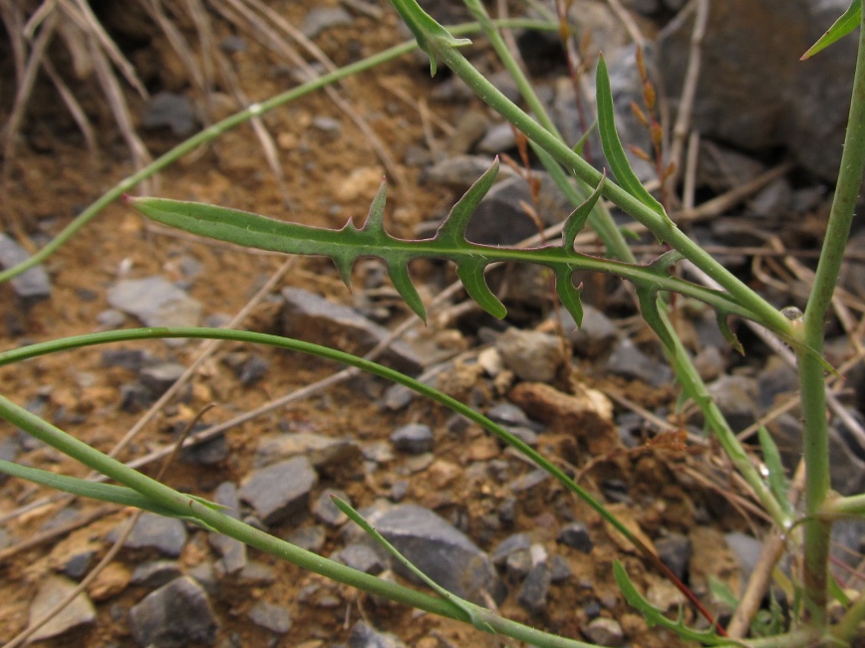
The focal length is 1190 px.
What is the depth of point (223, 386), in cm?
26.2
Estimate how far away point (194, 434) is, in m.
0.25
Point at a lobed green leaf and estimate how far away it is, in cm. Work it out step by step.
Pixel: (434, 249)
Edge pixels: (132, 201), (742, 313)
Span in the image = sqrt((742 - 132)^2 + (313 - 201)^2) = 620 px
Physical span: about 9.6 cm
Distance from the camera = focal length * physical span / span in the image = 1190 * 9.6 / 620 = 18.4 cm
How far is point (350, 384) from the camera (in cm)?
26.4
